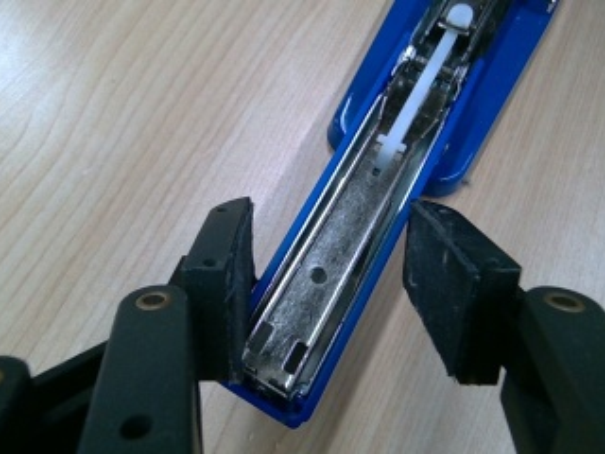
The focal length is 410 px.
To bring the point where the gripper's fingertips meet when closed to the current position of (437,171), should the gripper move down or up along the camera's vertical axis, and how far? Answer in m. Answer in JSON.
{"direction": "up", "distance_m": 0.025}

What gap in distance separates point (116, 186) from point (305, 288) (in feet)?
0.269

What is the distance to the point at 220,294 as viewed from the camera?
71 mm

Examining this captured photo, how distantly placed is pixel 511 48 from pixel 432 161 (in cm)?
6.7

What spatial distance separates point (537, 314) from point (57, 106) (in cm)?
17.2

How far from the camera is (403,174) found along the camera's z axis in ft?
0.390

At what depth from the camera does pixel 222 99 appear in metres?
0.156

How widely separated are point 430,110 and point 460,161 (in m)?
0.024

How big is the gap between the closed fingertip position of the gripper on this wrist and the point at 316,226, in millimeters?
8

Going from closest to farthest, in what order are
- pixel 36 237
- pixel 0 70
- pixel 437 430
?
pixel 437 430
pixel 36 237
pixel 0 70

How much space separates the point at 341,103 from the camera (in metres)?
0.146

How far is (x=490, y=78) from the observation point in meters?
0.146

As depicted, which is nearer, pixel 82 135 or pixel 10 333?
pixel 10 333

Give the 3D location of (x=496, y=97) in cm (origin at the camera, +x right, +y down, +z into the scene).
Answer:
(6.8, -4.5, 14.5)

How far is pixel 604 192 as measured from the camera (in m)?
0.142

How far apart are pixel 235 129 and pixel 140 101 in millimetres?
40

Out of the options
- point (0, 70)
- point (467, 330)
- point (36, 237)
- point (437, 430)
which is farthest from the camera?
point (0, 70)

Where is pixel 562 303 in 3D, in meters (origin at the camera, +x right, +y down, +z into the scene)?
(0.043, 0.013, 0.069)

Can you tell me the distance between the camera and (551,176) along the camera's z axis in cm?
14.4

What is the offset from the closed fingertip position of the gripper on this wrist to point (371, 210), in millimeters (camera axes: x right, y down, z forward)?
(13, -12, 0)

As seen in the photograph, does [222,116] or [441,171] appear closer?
[441,171]

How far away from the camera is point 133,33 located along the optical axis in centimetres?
16.8

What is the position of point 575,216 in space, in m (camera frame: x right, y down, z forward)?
(0.091, -0.003, 0.139)

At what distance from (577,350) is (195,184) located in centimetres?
12.0

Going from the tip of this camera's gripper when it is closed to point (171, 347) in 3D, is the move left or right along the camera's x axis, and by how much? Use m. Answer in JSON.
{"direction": "left", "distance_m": 0.025}

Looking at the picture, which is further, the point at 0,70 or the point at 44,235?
the point at 0,70

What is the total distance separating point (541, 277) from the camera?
0.433ft
